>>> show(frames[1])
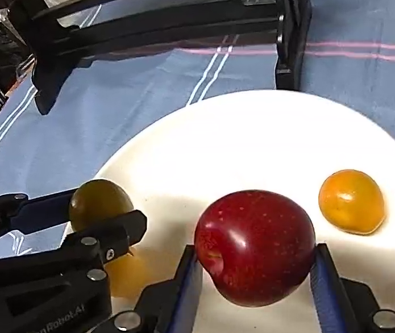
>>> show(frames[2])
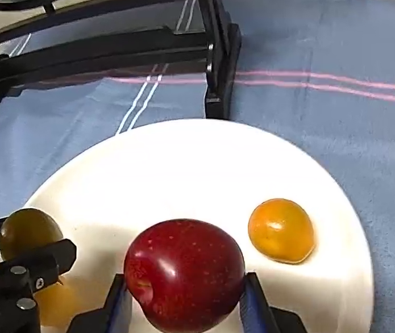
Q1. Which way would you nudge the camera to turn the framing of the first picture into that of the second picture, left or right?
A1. right

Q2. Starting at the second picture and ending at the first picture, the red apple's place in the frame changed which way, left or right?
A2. right

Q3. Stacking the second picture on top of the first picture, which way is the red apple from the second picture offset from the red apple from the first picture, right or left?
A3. left

